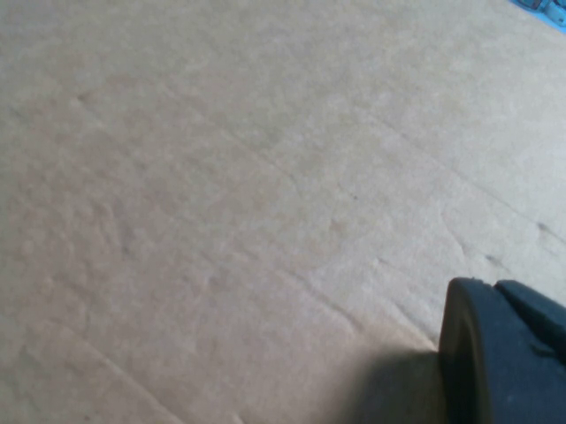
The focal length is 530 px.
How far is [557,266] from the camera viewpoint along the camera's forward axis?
0.607 feet

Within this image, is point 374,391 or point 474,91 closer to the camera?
point 374,391

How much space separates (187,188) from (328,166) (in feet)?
0.168

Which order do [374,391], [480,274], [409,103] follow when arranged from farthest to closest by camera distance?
[409,103] > [480,274] > [374,391]

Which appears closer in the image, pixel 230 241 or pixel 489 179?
pixel 230 241

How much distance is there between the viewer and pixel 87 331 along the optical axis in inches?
4.91

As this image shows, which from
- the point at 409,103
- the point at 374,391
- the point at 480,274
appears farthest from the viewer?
the point at 409,103

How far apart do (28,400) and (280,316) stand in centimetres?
6.1

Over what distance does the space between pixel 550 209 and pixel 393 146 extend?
2.51 inches

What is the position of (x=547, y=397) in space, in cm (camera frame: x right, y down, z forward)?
(3.8, 2.5, 7.7)

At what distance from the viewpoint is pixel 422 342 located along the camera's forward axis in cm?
15.0

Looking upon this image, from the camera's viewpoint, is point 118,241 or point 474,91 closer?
point 118,241

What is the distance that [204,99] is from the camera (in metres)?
0.187

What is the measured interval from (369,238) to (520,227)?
62 mm

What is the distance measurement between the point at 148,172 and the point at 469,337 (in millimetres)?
102

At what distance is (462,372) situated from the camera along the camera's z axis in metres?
0.102

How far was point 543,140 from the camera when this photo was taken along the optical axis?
0.755 ft

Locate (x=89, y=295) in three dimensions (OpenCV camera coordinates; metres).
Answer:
(-0.045, 0.019, 0.130)

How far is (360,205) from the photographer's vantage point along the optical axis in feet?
0.580

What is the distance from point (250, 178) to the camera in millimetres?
170

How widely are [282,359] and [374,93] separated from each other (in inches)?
4.98

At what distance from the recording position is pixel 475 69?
0.824 feet

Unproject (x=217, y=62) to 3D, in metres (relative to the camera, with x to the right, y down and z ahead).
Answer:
(-0.023, -0.059, 0.202)
